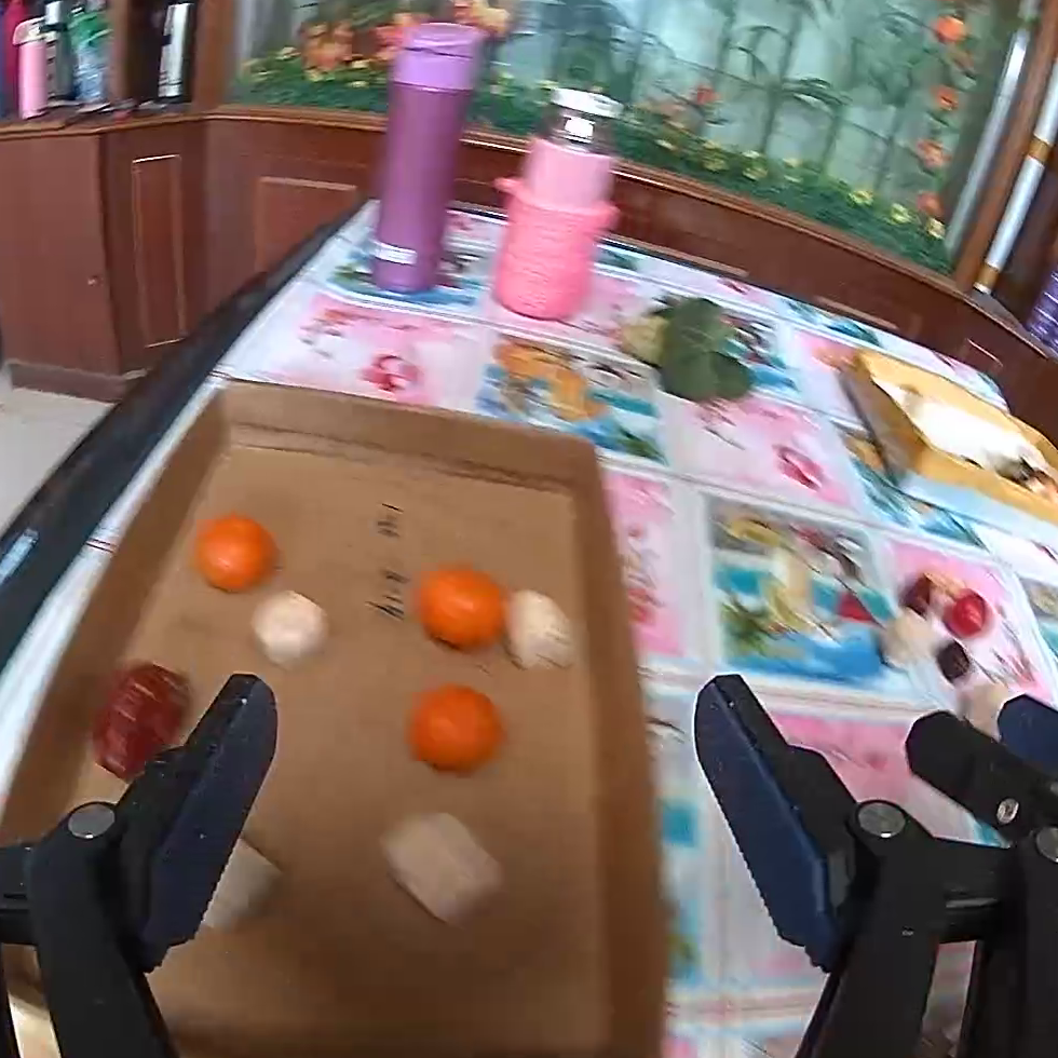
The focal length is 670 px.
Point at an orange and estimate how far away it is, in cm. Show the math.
Pixel: (456, 728)
Edges: (412, 711), (499, 748)
Size in pixels = sqrt((499 - 412)^2 + (748 - 711)^2) = 95 px
Actual size: about 3.3 cm
Distance = focal length * actual size / size in pixels = 670 * 3.3 / 95 = 23.3 cm
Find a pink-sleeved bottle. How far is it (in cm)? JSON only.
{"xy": [556, 231], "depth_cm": 47.3}
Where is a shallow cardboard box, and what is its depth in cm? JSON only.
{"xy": [405, 425], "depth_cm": 34.1}
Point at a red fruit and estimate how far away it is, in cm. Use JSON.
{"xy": [143, 717], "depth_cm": 19.9}
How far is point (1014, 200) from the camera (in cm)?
114.3
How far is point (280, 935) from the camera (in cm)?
17.2
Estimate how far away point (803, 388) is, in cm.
53.9
